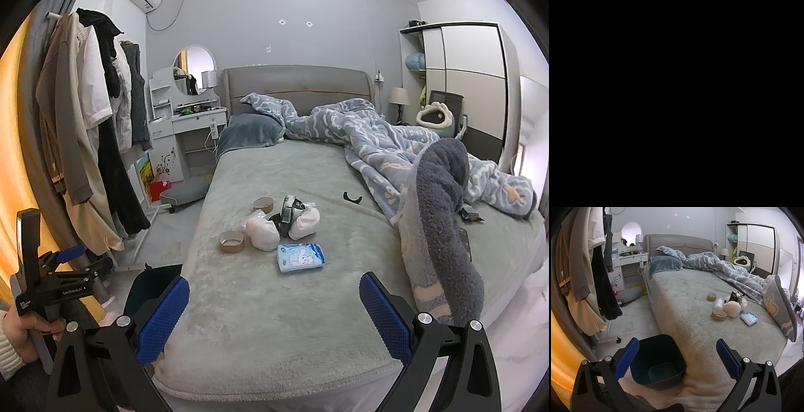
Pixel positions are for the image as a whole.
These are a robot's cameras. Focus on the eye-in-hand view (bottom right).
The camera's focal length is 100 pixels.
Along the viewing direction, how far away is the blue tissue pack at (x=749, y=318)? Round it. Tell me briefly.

About 11 in.

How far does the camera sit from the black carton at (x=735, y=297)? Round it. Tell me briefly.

Maybe 14 in.

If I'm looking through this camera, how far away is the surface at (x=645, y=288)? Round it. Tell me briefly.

About 61 in.

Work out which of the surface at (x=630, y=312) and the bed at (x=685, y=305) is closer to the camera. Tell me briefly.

Going with the bed at (x=685, y=305).

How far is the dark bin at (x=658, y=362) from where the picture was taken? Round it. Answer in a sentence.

The dark bin at (x=658, y=362) sits about 22 in away.

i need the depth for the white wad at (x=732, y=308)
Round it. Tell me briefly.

12 in.

